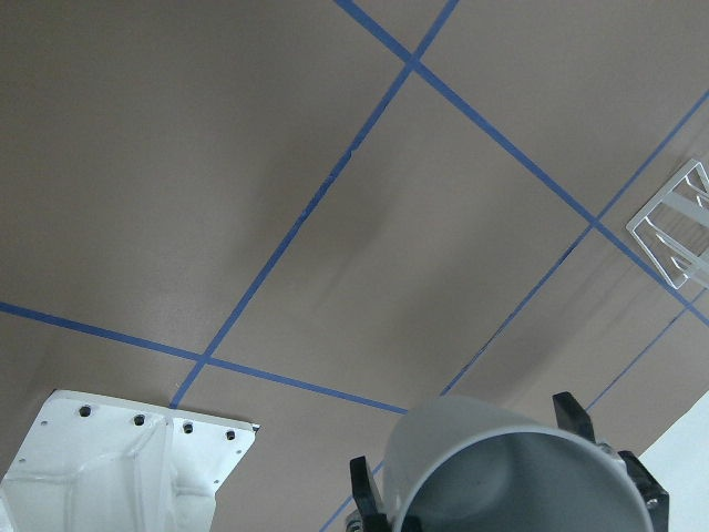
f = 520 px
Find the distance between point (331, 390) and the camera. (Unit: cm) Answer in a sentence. The distance between the lens and point (331, 390) is 70.9 centimeters.
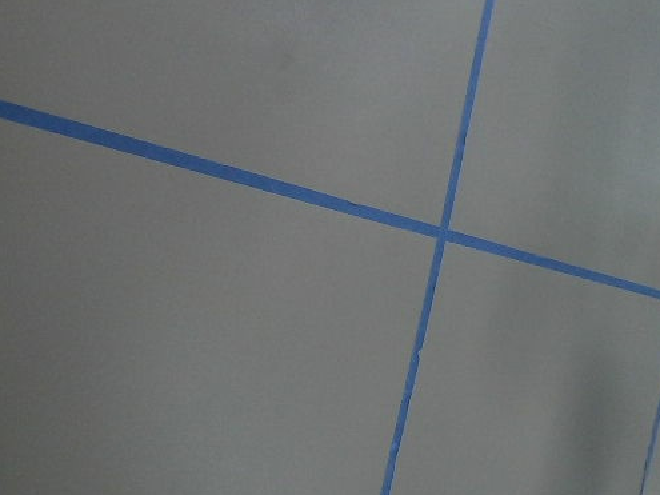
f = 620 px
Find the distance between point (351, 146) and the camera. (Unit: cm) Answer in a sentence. The distance between the lens and point (351, 146) is 47.4 centimeters.
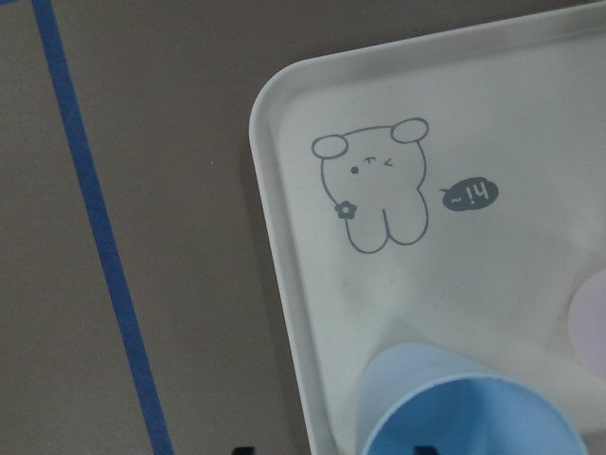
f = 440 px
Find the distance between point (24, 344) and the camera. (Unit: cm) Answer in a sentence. The distance between the lens and point (24, 344) is 22.8 centimeters.
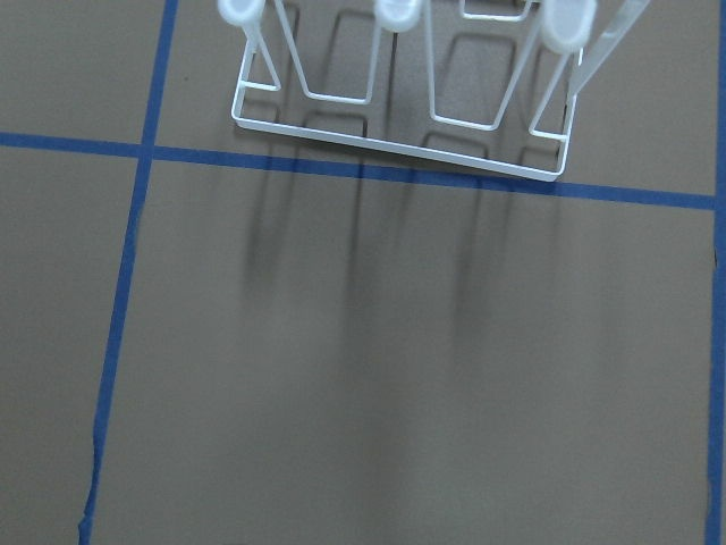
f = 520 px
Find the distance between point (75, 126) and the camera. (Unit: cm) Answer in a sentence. The distance between the lens and point (75, 126) is 37.8 centimeters.
